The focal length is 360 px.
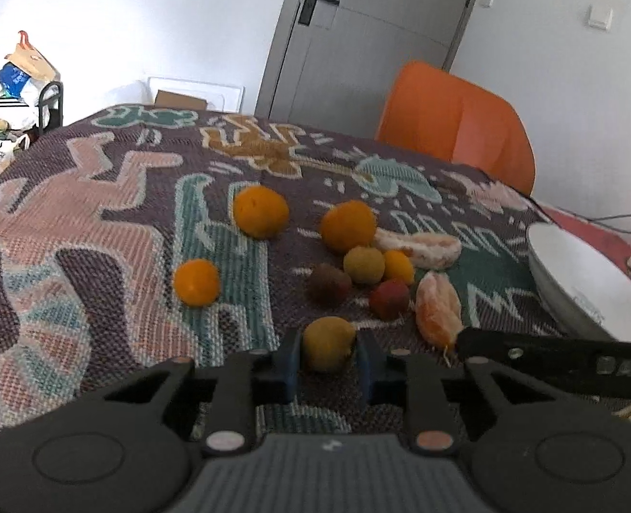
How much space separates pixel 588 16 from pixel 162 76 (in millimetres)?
1745

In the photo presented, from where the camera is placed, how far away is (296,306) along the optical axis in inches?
7.88

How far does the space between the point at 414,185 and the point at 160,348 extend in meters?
0.344

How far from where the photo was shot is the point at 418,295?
0.715 ft

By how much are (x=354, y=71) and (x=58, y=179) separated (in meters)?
1.575

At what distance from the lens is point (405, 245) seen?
263 millimetres

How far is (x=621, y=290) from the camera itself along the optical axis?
0.303m

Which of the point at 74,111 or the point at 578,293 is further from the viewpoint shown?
the point at 74,111

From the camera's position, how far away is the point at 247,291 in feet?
0.651

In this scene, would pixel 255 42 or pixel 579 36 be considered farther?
pixel 255 42

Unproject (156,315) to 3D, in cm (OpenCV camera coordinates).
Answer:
(-8.0, 3.0, 16.6)

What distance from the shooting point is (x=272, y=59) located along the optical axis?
56.12 inches

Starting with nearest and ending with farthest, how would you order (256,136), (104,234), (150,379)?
(150,379) → (104,234) → (256,136)

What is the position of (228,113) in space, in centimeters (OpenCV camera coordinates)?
(-12.1, -19.5, 45.3)

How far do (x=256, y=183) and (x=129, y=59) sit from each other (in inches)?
59.75

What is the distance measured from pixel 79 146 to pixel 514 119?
3.109 feet

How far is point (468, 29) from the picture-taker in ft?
4.565

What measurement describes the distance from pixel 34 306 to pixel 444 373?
18.8cm

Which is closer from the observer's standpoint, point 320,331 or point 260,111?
point 320,331

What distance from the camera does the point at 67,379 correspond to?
0.394ft

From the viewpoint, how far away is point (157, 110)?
1.330 feet

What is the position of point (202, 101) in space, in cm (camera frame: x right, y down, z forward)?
(-52.3, -70.4, 146.3)

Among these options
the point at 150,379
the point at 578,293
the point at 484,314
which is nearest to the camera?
the point at 150,379
